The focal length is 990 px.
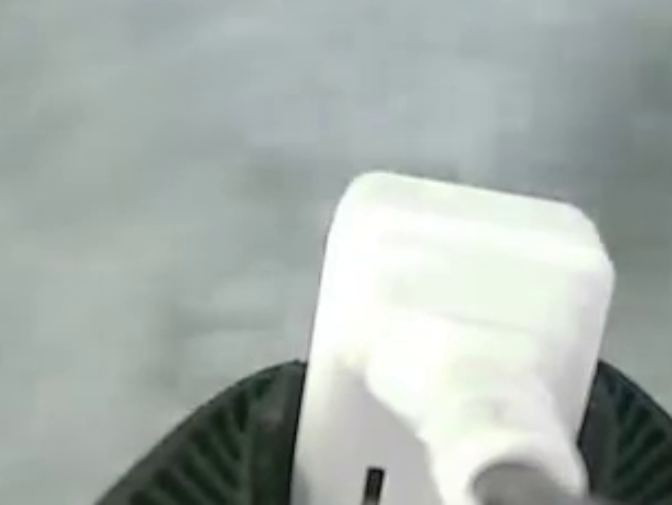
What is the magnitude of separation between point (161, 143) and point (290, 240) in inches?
1.28

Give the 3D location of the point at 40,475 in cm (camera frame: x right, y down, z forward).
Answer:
(-6.0, 4.6, 21.7)

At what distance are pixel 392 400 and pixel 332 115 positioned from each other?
0.102 metres

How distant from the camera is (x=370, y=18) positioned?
0.200 meters

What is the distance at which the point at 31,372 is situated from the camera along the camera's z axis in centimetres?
21.6

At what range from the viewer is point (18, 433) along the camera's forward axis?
0.712ft

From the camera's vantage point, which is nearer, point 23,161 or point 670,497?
point 670,497

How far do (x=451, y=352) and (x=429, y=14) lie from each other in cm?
10.8

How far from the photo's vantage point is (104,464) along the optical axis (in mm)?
215

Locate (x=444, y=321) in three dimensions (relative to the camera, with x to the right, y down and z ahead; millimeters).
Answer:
(12, 8, 113)

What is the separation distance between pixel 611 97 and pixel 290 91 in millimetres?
65

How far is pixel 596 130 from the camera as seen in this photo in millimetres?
195

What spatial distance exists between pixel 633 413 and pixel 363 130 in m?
0.102

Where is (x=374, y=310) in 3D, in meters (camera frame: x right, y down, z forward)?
(0.004, 0.007, 0.115)

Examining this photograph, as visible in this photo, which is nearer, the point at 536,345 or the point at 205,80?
the point at 536,345

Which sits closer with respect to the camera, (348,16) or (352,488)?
(352,488)

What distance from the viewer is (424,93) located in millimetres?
200

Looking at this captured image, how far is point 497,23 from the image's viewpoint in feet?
0.645

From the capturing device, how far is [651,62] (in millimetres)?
193

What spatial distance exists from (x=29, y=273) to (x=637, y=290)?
0.124m

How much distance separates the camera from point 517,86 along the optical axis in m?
0.197
